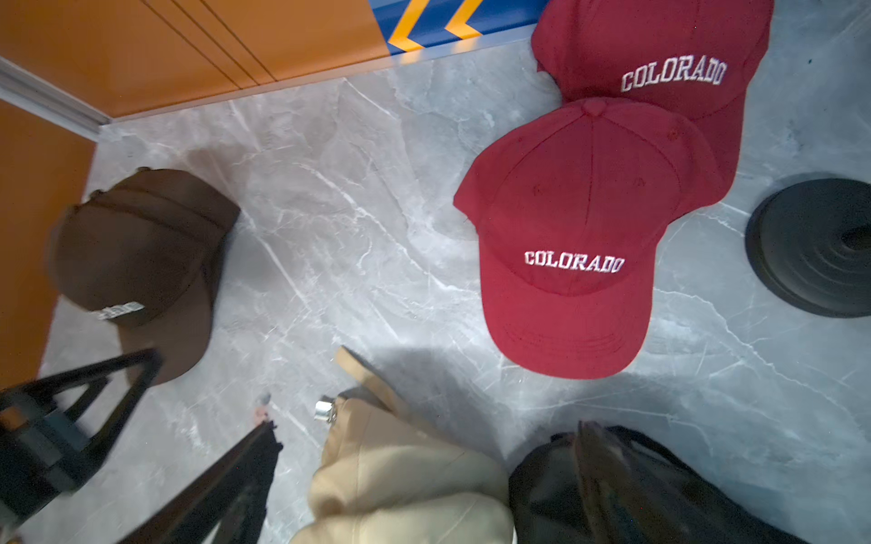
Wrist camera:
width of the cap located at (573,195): 199 millimeters
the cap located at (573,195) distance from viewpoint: 229 millimeters
